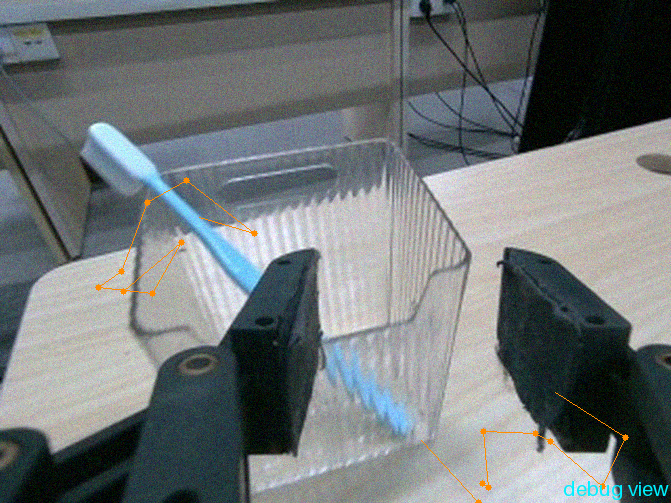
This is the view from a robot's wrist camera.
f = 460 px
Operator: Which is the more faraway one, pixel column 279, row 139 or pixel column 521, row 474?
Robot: pixel column 279, row 139
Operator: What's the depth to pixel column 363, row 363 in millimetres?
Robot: 157 mm
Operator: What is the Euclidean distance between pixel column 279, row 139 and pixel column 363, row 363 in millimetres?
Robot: 2114 mm
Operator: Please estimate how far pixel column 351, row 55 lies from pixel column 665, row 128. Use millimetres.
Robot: 1126 mm
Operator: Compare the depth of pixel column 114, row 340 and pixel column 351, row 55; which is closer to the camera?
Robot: pixel column 114, row 340
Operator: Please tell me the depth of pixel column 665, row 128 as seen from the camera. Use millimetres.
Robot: 479 mm
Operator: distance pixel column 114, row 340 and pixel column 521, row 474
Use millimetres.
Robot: 242 mm
